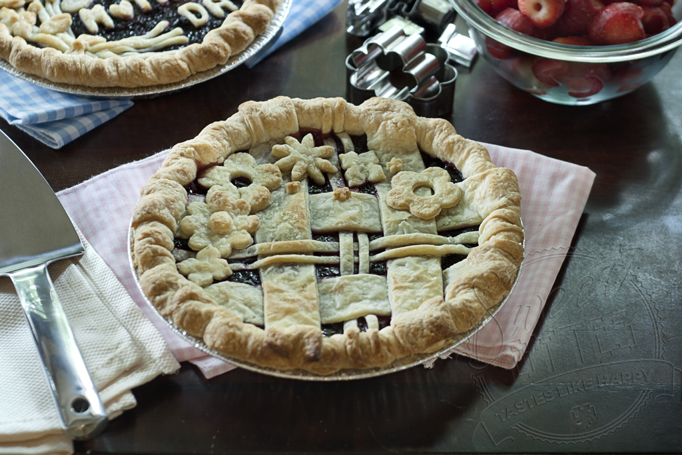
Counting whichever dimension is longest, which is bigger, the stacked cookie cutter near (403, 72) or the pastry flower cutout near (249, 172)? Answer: the stacked cookie cutter
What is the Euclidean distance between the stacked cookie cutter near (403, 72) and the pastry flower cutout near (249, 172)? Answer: approx. 174 millimetres
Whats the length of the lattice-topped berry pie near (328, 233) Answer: approx. 237 millimetres
